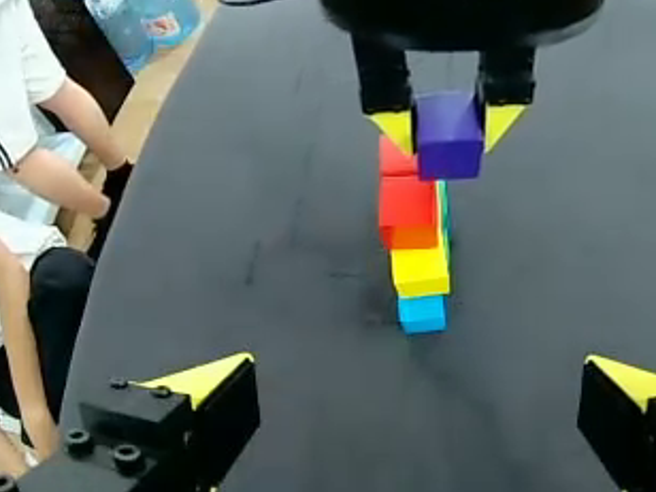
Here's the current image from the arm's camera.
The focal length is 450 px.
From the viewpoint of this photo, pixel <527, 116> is 15 inches away.
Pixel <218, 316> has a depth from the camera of 14 inches.
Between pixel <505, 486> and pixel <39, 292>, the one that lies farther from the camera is pixel <39, 292>.
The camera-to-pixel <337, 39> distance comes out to 19 inches.
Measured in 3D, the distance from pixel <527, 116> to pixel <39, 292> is 27 inches.
